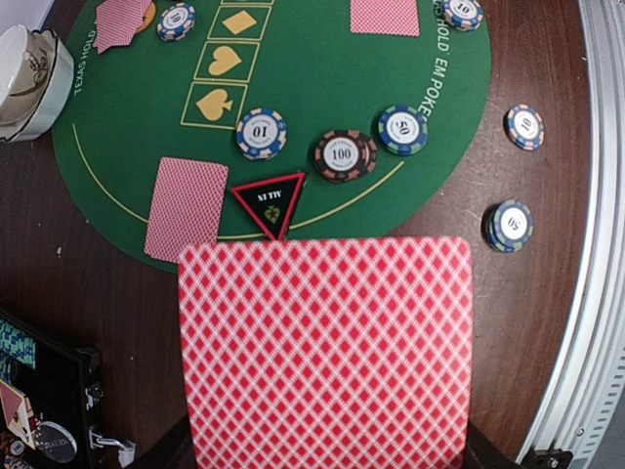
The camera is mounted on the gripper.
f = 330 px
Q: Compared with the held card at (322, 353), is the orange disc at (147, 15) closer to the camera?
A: Nope.
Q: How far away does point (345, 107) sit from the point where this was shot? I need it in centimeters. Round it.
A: About 26 centimeters from the camera.
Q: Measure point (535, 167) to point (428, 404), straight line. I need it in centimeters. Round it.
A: Estimated: 28 centimeters.
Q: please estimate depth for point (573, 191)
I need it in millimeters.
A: 249 millimeters from the camera.
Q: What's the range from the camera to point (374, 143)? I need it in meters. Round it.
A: Point (374, 143) sits about 0.25 meters away.
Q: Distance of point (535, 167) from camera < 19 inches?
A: Yep.
